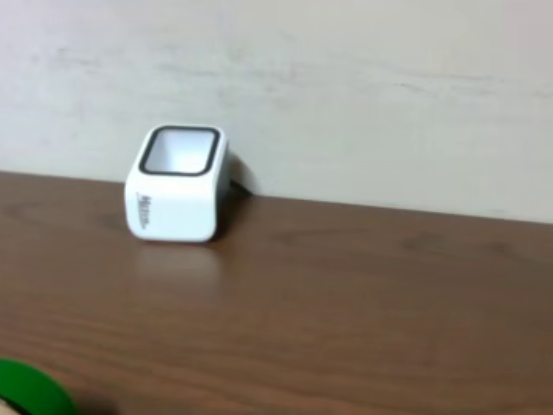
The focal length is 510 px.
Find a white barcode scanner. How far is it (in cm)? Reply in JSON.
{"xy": [176, 187], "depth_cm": 48.1}
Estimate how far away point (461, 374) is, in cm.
36.0
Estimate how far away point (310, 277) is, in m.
0.461
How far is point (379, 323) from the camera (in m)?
0.409
